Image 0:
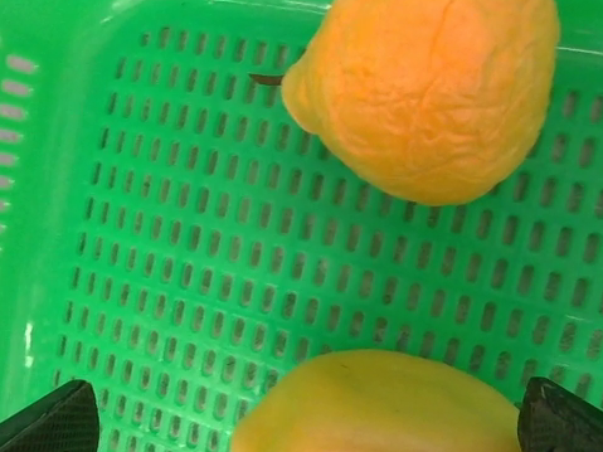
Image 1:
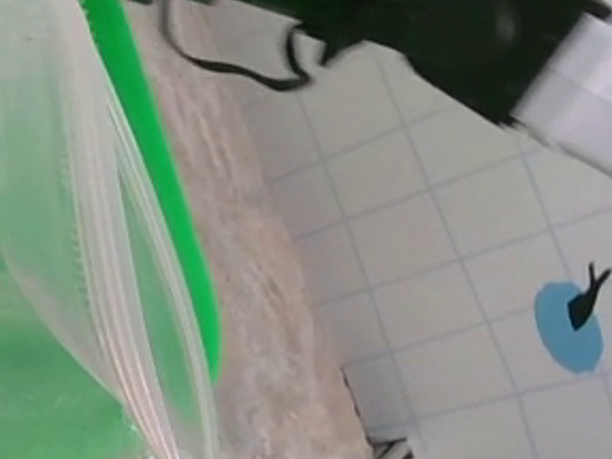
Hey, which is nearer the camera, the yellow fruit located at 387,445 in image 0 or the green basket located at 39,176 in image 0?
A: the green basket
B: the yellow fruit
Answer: B
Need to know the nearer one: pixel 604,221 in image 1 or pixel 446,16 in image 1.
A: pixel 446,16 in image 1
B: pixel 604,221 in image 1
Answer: A
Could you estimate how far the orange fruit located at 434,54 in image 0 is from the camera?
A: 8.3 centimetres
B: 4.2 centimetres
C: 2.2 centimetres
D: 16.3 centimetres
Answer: A
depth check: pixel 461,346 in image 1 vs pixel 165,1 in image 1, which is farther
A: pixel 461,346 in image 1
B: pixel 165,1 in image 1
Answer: A
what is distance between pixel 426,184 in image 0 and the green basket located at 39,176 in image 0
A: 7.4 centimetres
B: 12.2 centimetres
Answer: B
